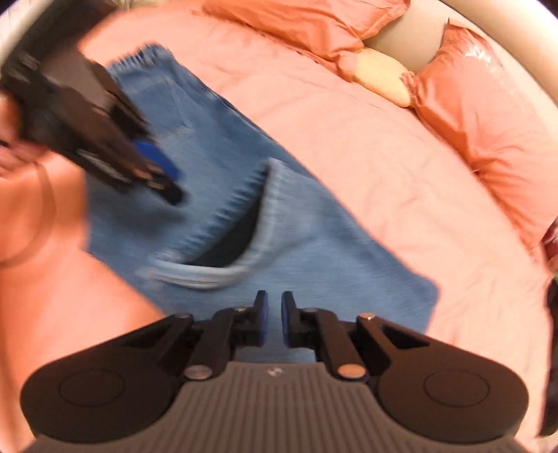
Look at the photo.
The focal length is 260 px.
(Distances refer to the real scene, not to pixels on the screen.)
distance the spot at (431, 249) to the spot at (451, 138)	0.441 meters
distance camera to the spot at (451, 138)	0.562 meters
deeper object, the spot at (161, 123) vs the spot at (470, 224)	the spot at (470, 224)
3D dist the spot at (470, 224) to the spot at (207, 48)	0.667 meters
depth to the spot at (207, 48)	0.445 meters
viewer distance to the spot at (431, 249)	0.337 meters
